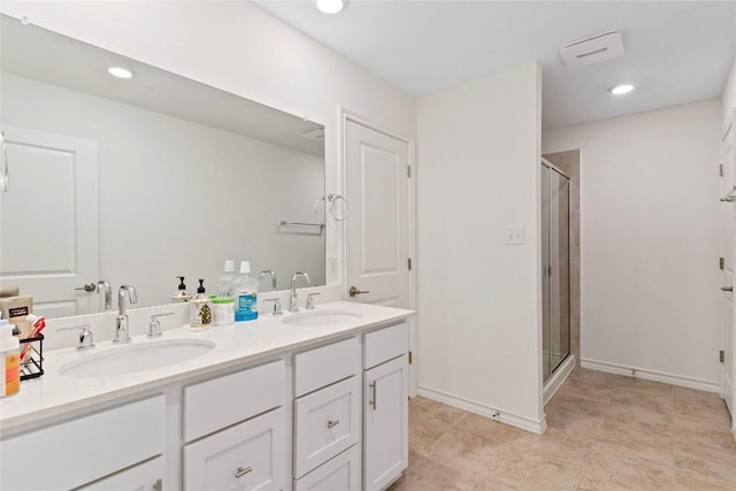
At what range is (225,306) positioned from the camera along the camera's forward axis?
1.54 meters

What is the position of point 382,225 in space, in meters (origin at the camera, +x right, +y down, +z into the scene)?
(0.10, -0.13, 2.57)

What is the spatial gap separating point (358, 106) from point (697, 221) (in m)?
2.83

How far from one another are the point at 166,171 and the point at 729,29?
2859 millimetres

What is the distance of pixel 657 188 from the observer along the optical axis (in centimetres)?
314

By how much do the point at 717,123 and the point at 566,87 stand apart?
1.29m

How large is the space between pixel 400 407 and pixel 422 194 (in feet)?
5.32

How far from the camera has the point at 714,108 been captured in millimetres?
2893

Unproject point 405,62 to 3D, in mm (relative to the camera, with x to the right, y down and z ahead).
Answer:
(236, -1153, 2367)

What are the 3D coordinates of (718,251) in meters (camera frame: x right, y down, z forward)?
(2.71, 0.04, 2.90)

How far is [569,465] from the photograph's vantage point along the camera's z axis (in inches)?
77.2

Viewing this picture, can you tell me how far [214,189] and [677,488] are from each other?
8.41 feet

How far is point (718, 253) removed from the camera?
9.52 ft

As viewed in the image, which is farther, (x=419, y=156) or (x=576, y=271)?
(x=576, y=271)

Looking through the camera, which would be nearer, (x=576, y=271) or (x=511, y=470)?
(x=511, y=470)

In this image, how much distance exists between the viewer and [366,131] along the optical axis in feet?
8.02

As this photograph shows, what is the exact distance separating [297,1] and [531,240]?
1.86 metres

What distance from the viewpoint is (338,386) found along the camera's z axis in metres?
1.46

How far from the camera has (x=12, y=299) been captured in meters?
1.02

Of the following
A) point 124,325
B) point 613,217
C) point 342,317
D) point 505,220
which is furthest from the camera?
point 613,217

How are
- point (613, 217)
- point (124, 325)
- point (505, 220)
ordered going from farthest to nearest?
point (613, 217), point (505, 220), point (124, 325)

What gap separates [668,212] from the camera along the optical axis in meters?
3.10

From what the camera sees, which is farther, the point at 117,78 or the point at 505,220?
the point at 505,220
